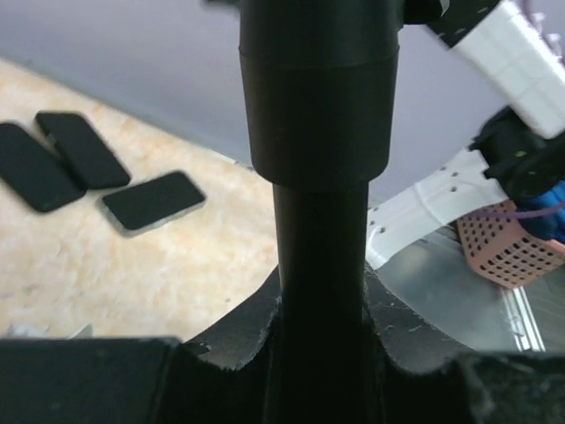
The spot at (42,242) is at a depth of 0.560 m.
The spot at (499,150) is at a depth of 0.471 m.
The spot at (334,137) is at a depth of 0.080 m.
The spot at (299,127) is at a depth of 0.080 m.
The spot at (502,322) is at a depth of 0.872 m.
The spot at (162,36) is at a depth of 0.746 m.
